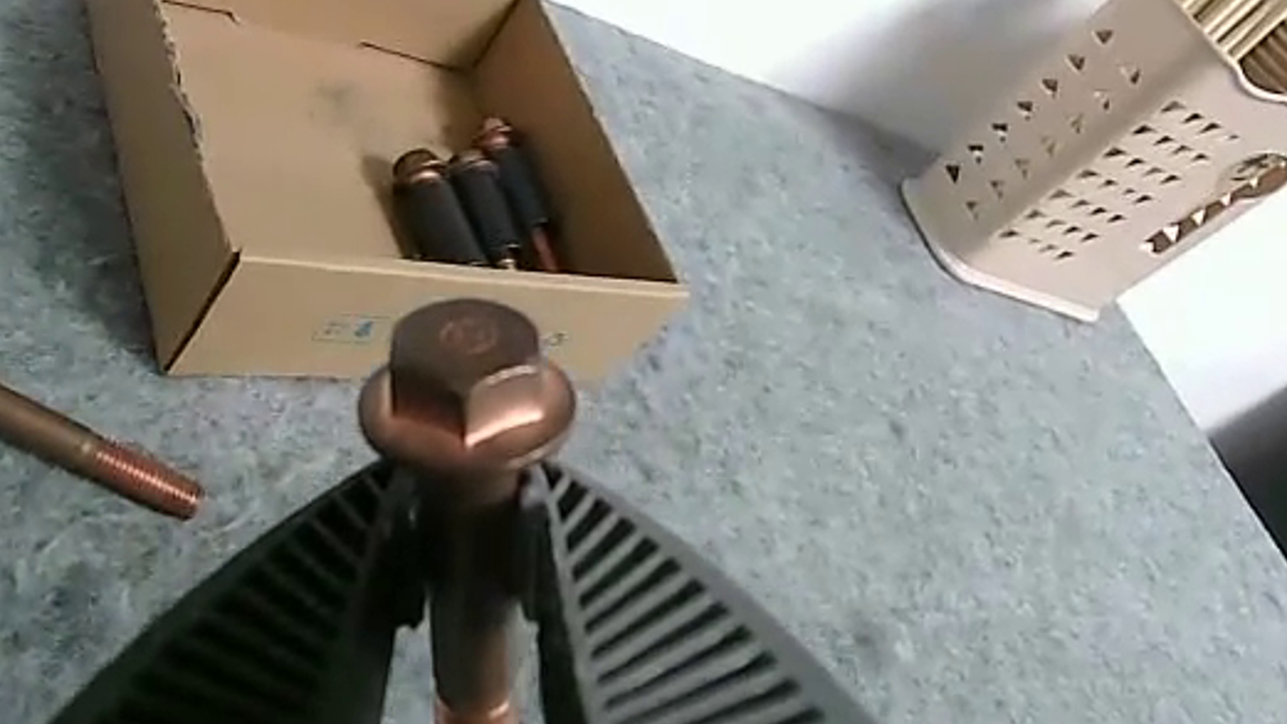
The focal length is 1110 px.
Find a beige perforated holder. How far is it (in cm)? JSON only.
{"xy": [1137, 144], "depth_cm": 53.1}
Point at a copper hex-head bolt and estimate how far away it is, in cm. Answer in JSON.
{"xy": [468, 404], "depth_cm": 10.0}
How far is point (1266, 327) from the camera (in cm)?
94.5
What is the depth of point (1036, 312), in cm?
62.0
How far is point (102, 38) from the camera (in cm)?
33.2
